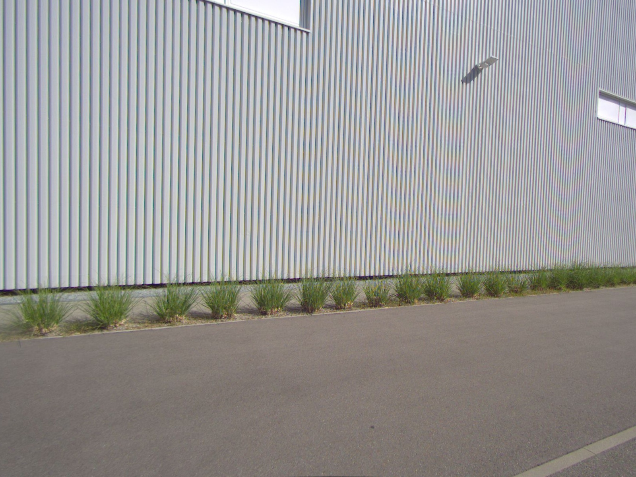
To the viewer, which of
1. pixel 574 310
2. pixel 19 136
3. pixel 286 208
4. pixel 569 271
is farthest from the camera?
pixel 569 271

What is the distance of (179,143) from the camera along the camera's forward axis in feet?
25.8

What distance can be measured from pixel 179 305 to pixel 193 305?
633mm

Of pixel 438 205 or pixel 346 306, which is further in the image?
pixel 438 205

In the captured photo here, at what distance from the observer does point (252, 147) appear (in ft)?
27.8

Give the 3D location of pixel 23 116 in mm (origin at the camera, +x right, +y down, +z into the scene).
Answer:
(-4851, -1939, 6705)

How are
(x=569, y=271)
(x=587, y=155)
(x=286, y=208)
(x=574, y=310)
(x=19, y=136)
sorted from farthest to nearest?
1. (x=587, y=155)
2. (x=569, y=271)
3. (x=286, y=208)
4. (x=574, y=310)
5. (x=19, y=136)

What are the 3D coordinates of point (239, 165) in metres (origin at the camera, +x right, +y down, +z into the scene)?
(-1.66, -1.48, 8.35)

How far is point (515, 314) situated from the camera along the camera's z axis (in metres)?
6.88

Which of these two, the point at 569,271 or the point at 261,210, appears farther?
the point at 569,271

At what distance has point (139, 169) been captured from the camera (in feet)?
24.8

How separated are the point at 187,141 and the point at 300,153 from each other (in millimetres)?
2462

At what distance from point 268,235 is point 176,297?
3305mm

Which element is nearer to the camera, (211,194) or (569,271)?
(211,194)

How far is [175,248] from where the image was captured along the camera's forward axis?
26.0 feet

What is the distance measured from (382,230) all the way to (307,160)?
267 centimetres

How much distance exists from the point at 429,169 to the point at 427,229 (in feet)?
5.34

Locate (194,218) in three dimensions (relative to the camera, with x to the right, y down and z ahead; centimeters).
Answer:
(-250, -39, 804)

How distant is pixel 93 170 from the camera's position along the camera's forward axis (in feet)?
23.7

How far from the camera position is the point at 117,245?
745 cm

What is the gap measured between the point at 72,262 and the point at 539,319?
8253mm

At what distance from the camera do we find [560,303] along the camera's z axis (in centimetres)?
795

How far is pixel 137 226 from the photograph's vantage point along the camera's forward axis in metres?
7.58
